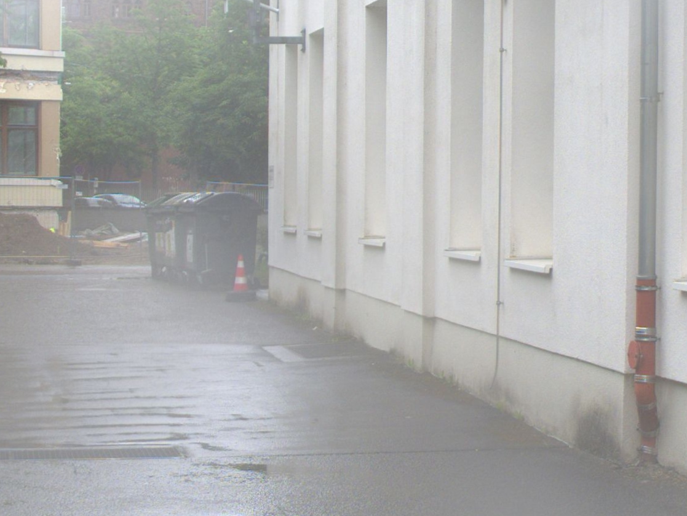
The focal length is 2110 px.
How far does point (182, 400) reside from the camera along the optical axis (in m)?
15.9

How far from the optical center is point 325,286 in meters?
24.3

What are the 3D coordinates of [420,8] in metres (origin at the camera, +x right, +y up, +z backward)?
(0.68, 2.16, -18.39)

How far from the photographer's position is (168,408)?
15.7 meters

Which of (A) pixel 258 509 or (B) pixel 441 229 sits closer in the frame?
(A) pixel 258 509

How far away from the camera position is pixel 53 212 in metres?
70.1

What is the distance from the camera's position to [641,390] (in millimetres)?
12024

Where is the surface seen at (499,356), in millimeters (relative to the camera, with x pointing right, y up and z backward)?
(1148, -724, -15543)

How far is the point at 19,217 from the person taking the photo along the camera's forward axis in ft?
190

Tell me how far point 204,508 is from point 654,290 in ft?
9.82

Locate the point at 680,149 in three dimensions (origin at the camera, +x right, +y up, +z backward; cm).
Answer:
(188, 60, -1172)

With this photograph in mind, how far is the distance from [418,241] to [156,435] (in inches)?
201

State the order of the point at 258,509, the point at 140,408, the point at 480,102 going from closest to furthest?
the point at 258,509 → the point at 140,408 → the point at 480,102

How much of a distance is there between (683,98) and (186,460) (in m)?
3.58

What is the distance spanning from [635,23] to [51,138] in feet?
194

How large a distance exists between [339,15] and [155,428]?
32.2 ft

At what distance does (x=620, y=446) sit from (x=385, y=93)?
28.3ft

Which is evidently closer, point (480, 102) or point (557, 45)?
point (557, 45)

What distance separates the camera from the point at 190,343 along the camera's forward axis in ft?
68.7

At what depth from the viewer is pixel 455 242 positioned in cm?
1708

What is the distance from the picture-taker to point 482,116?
16.6 metres

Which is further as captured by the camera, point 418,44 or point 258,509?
point 418,44

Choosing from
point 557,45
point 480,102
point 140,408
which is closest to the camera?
point 557,45
